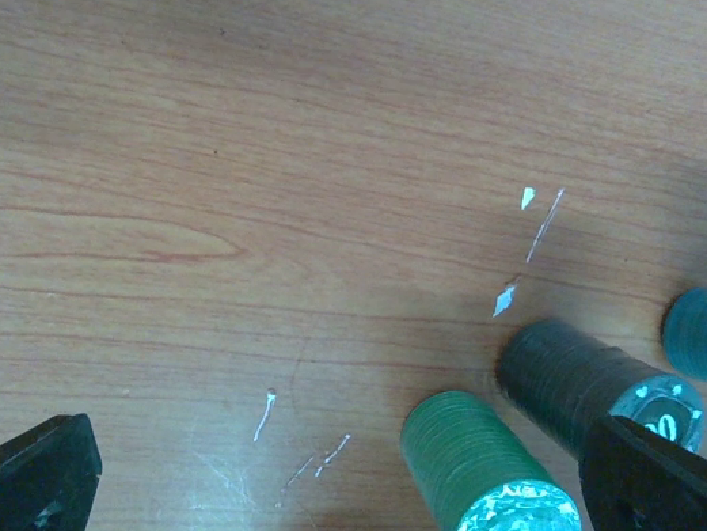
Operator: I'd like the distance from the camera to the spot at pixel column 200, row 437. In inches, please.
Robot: Roughly 7.2 in from the viewpoint.
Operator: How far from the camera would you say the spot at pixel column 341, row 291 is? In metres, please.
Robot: Approximately 0.185 m.
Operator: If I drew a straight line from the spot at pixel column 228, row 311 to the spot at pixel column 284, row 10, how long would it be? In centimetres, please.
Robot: Around 9.9 cm.
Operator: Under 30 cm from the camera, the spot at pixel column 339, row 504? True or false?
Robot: True
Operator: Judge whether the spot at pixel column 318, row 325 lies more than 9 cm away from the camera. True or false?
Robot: True
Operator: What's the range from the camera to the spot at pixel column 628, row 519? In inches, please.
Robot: Estimated at 3.3 in.
